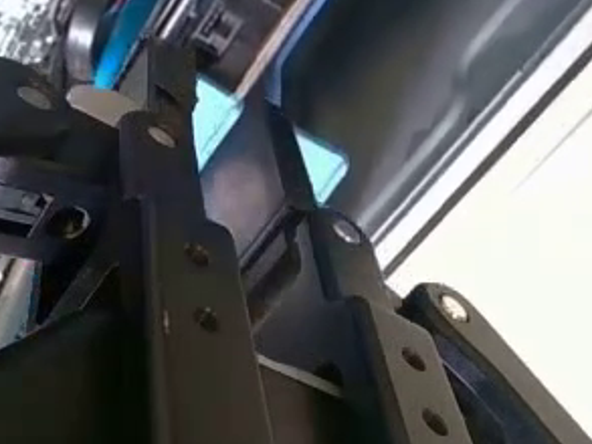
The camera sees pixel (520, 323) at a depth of 16.9 in.
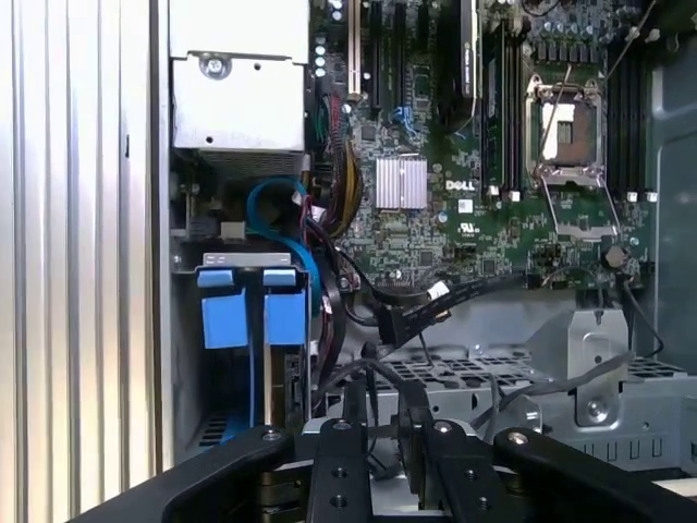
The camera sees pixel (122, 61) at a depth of 13.9 in.
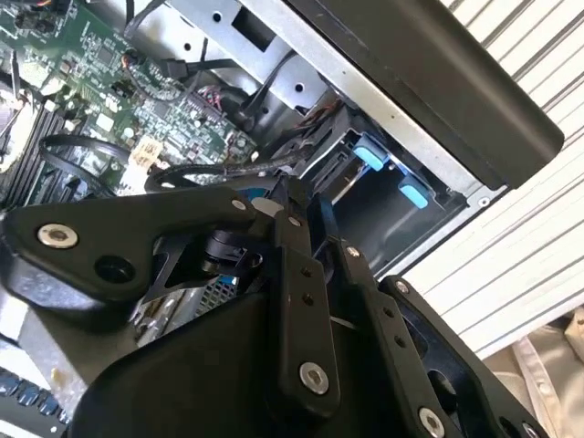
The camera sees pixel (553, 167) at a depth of 12.8 in.
